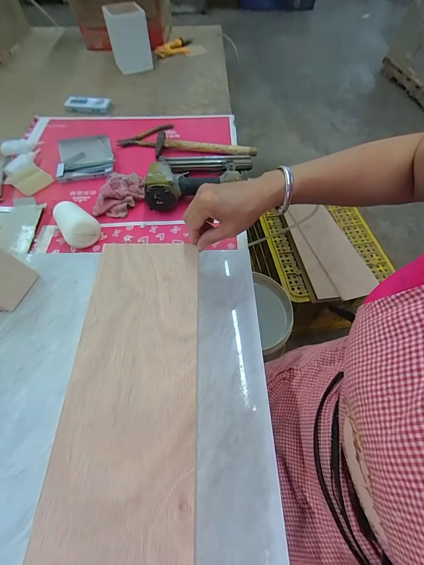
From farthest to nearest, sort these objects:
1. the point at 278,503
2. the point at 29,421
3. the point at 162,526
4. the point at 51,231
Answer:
1. the point at 51,231
2. the point at 29,421
3. the point at 278,503
4. the point at 162,526

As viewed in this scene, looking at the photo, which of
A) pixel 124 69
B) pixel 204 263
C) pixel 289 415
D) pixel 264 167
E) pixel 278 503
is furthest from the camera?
pixel 264 167

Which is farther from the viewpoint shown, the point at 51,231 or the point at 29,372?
the point at 51,231

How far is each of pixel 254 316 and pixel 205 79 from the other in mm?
837

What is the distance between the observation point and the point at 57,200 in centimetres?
58.1

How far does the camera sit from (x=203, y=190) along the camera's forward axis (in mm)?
349

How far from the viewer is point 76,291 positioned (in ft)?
1.482

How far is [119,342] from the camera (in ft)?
1.064

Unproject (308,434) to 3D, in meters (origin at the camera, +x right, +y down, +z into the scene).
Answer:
(0.128, 0.203, 0.362)

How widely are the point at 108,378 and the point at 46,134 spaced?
770 mm

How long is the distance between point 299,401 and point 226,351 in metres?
0.132

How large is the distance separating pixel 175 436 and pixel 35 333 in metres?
0.280

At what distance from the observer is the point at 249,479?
12.51 inches

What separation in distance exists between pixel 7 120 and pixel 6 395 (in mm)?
808

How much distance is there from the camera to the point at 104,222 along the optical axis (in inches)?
21.99

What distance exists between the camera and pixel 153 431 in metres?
0.275

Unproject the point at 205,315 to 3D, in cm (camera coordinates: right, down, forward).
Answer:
(-1.0, 5.2, 42.7)

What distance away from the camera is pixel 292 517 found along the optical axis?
0.348 metres

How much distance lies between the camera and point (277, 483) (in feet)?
1.031

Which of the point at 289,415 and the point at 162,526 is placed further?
the point at 289,415

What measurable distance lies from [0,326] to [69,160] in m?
0.436

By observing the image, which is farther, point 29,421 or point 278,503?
point 29,421

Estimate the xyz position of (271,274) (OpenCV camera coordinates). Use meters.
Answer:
(0.230, -0.031, 1.046)
